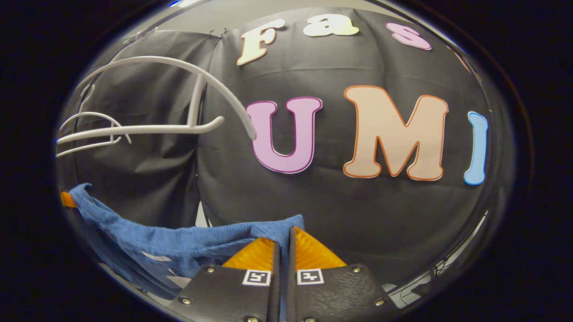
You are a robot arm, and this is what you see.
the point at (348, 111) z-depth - 373 millimetres.
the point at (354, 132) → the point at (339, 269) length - 390 millimetres.
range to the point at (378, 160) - 366 millimetres.
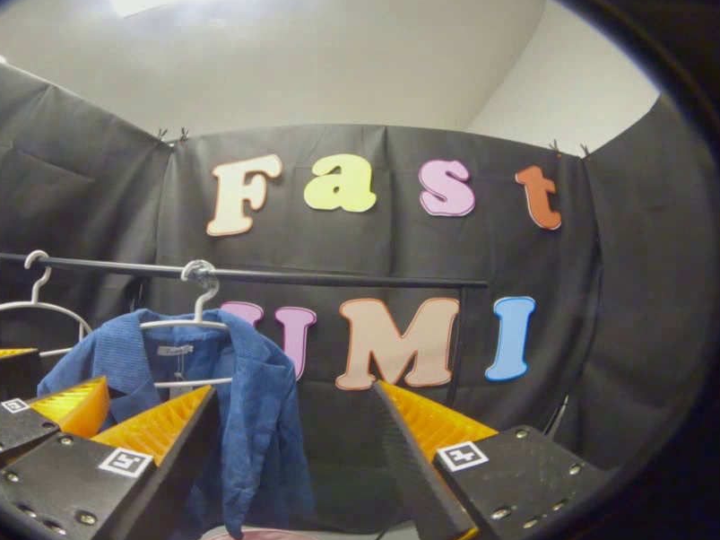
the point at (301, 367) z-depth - 758 millimetres.
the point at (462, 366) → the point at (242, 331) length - 670 millimetres.
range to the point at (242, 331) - 359 millimetres.
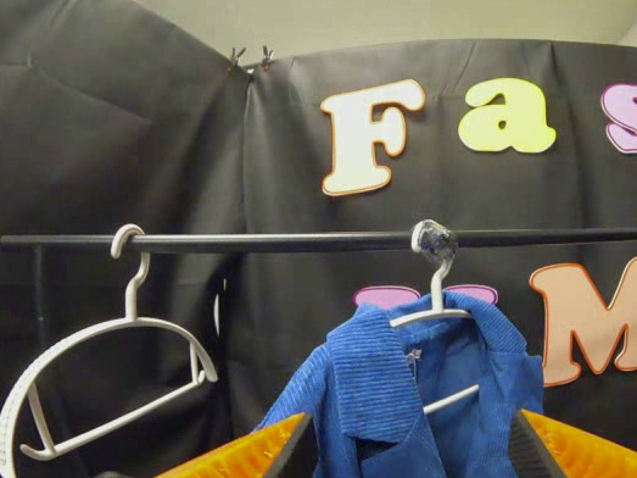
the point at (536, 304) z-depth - 656 millimetres.
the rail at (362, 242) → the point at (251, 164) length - 735 millimetres.
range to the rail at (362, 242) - 313 millimetres.
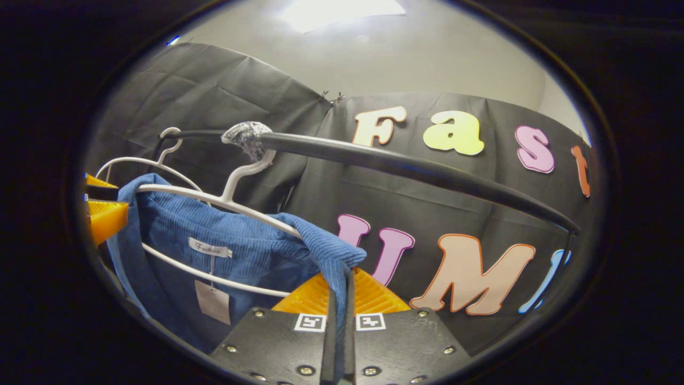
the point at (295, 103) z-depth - 781 millimetres.
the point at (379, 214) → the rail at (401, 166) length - 455 millimetres.
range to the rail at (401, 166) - 95 millimetres.
